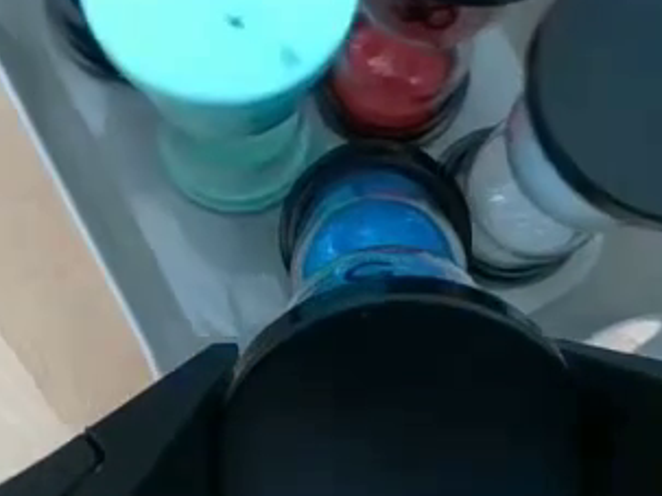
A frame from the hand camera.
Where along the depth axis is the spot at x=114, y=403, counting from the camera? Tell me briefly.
The spot at x=114, y=403 appears at a camera distance of 198 mm.
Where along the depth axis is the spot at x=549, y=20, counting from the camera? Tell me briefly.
The spot at x=549, y=20 appears at a camera distance of 113 mm.
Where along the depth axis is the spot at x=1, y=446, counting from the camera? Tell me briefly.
The spot at x=1, y=446 appears at a camera distance of 194 mm.
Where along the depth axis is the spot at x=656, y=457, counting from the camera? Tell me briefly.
The spot at x=656, y=457 appears at a camera distance of 74 mm.
